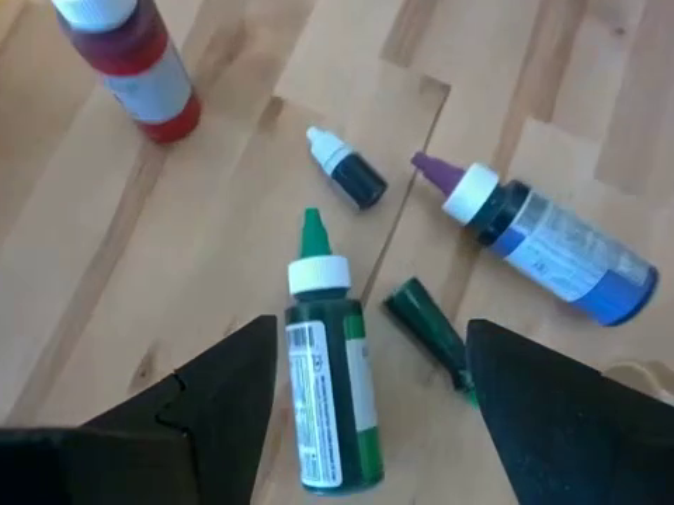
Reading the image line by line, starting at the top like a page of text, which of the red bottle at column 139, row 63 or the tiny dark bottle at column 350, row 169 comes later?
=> the tiny dark bottle
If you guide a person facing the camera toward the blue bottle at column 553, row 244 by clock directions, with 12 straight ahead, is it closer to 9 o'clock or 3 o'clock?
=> 9 o'clock
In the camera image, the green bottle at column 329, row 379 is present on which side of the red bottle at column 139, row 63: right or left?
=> right
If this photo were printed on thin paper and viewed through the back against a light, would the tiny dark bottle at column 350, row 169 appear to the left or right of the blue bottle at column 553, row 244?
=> right
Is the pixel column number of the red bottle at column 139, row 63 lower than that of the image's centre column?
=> yes
